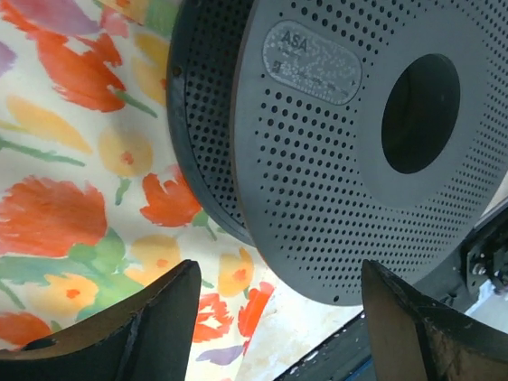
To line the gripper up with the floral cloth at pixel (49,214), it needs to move 4 in to the left.
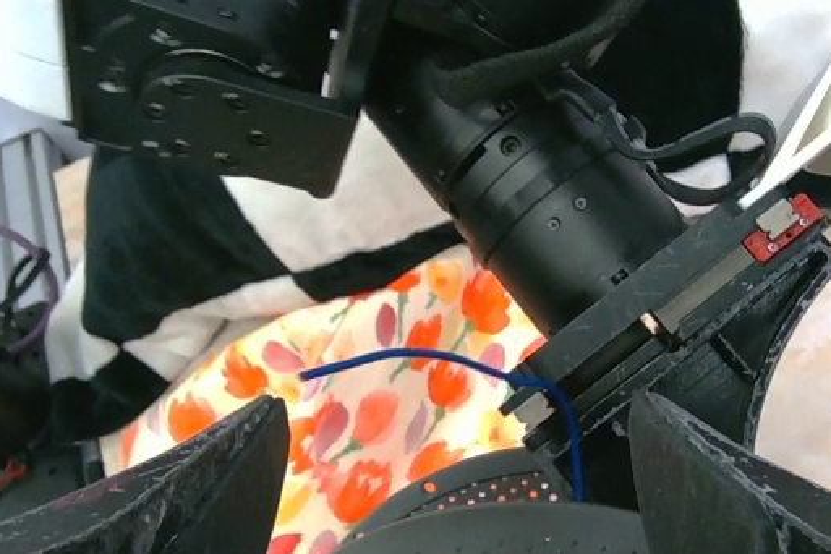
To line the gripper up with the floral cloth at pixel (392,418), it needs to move 2 in to the left.
